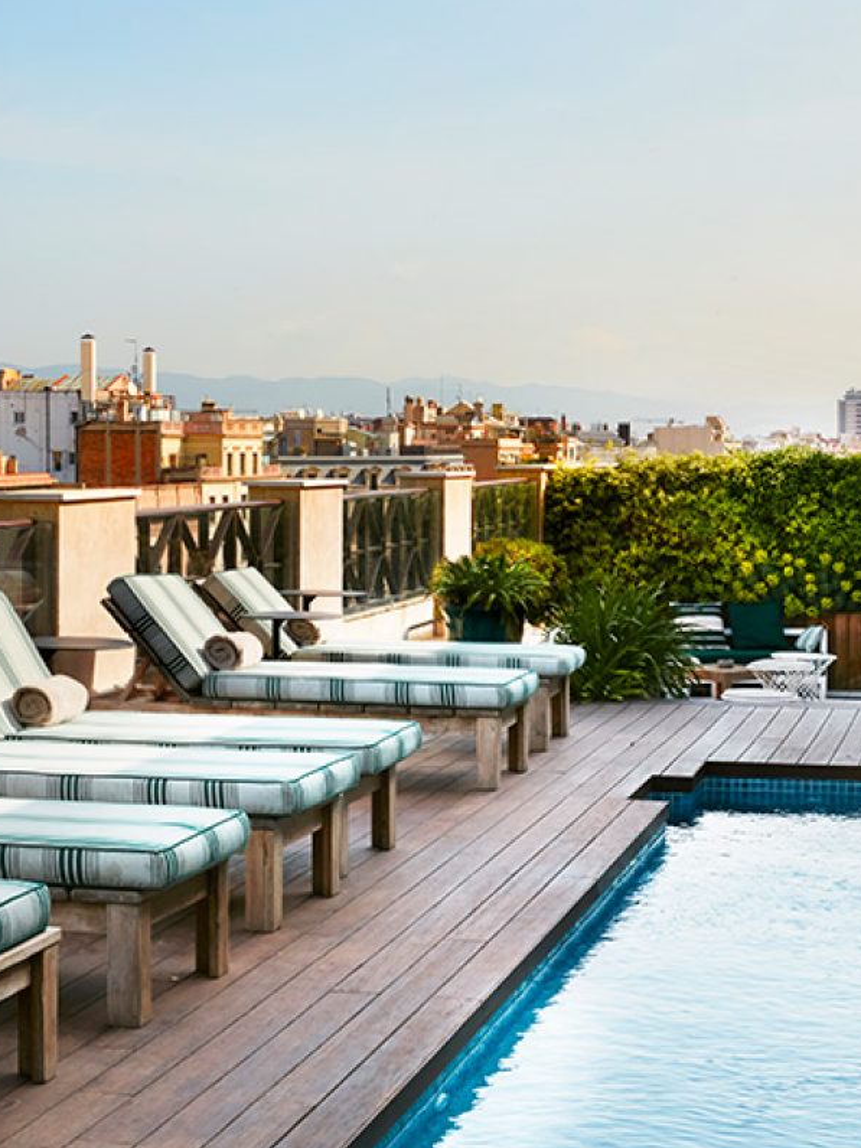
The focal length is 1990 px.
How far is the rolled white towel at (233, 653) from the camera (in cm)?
788.3
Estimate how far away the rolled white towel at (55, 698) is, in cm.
644.1
